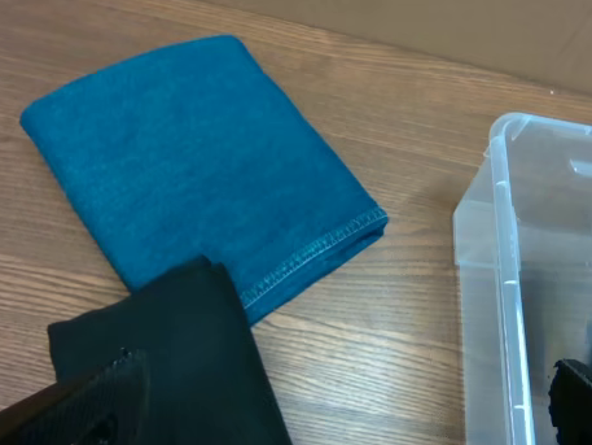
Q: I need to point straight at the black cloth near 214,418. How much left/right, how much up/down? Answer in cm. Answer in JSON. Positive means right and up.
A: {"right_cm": -9.2, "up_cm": -17.4}
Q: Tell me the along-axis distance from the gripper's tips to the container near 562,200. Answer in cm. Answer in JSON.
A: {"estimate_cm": 33.5}
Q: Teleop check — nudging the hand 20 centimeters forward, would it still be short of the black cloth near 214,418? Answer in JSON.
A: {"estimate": false}
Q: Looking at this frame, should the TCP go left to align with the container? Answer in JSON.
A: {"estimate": false}
